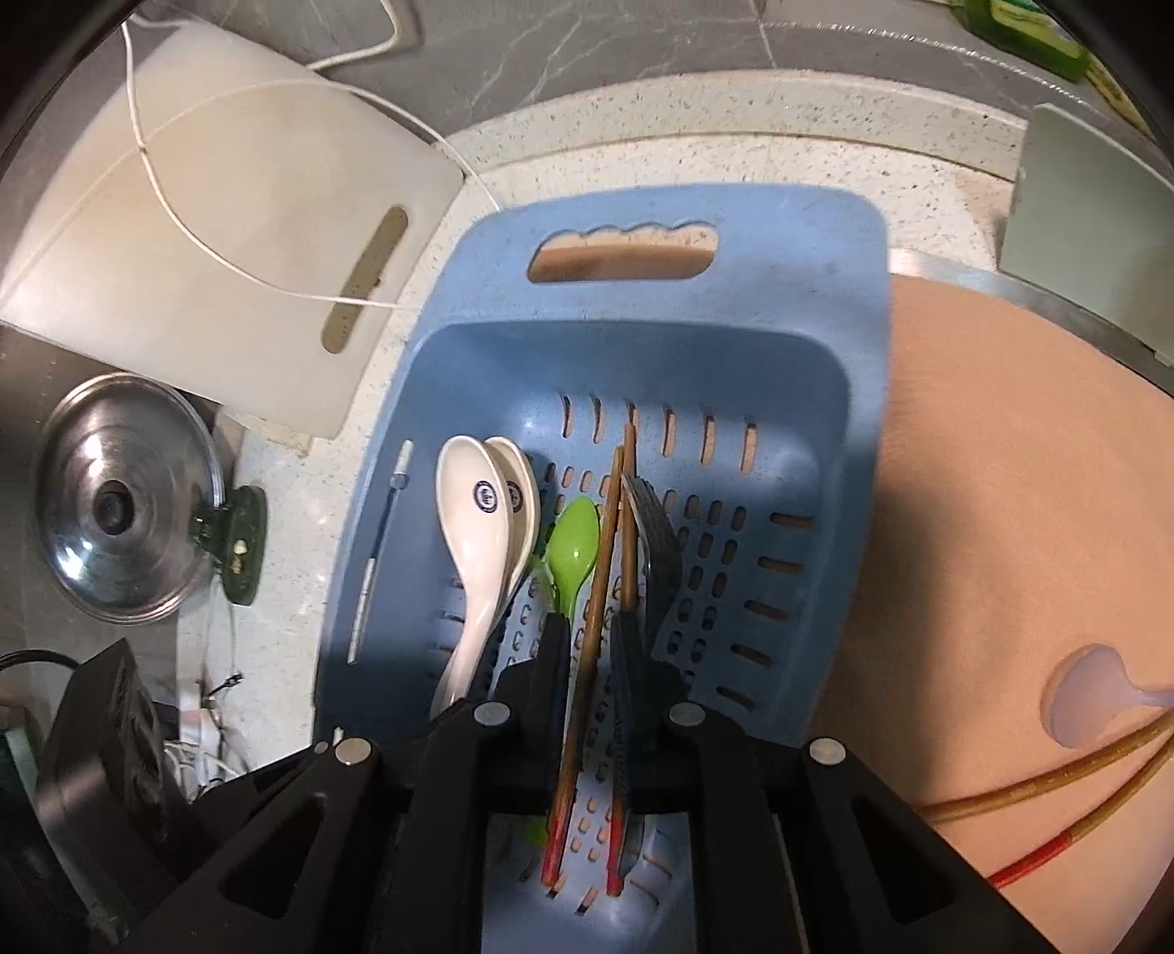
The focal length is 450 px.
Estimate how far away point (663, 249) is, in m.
0.131
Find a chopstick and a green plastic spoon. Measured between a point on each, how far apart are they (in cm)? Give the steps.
Chopstick: pixel (588, 646), depth ≈ 18.3 cm
Green plastic spoon: pixel (574, 547), depth ≈ 20.0 cm
Offset across the image ≈ 4.1 cm
Depth offset = 20.0 − 18.3 = 1.7 cm
Total distance = √(offset across the image² + depth offset²) = √(4.1² + 1.7²) = 4.4 cm
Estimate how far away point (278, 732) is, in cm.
32.3
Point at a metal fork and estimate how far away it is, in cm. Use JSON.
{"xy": [654, 529], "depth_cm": 17.5}
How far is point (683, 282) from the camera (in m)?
0.122
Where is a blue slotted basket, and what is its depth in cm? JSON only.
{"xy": [844, 412], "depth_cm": 9.9}
